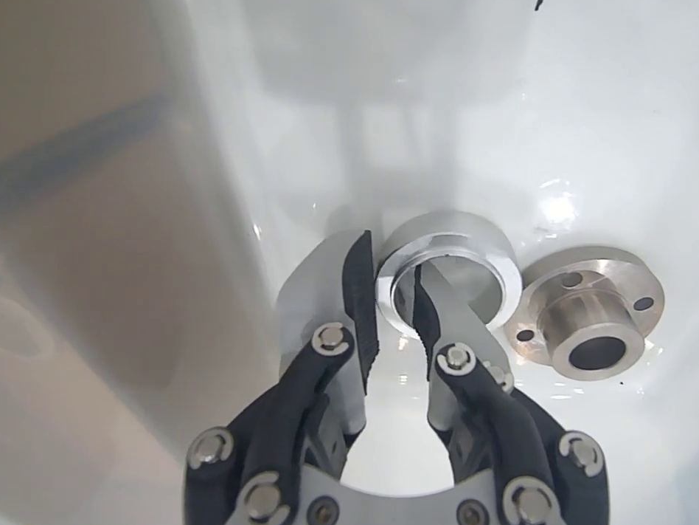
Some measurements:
Q1. So how far is the tray located at (602, 59) from the hub located at (589, 324)?
A1. 7.4cm.

Q2. Before I do anything, I need to know how wide the hub is.
A2. 4.2cm.

Q3. How far away does the tray sit from the point where this was shot?
A3. 8.4cm.

